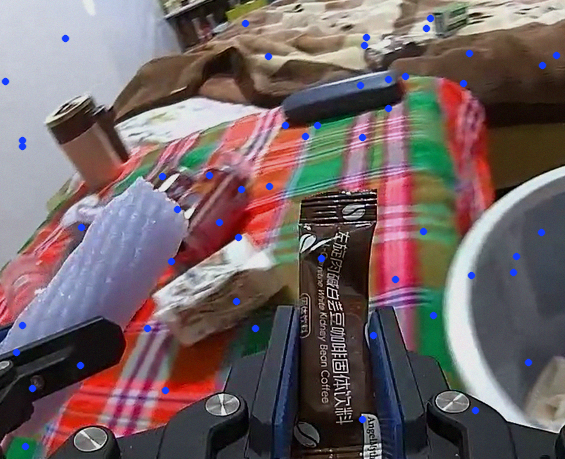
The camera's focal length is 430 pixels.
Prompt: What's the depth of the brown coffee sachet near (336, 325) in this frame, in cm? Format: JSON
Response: {"estimate_cm": 11.7}

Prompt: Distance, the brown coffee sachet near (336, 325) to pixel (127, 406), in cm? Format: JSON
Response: {"estimate_cm": 19.9}

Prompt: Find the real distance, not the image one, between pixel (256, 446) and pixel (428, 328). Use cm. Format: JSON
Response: {"estimate_cm": 16.5}

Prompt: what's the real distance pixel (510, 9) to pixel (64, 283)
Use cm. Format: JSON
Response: {"estimate_cm": 106.6}

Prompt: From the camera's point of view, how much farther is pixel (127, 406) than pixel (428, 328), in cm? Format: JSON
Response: {"estimate_cm": 3.7}

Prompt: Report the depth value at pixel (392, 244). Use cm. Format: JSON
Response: {"estimate_cm": 27.4}

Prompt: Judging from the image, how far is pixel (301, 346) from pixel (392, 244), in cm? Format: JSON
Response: {"estimate_cm": 17.6}

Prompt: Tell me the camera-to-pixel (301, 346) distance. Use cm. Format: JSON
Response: {"estimate_cm": 11.3}

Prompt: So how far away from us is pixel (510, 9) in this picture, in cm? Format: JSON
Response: {"estimate_cm": 83.0}

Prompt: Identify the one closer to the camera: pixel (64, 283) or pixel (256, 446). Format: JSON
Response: {"estimate": "pixel (256, 446)"}

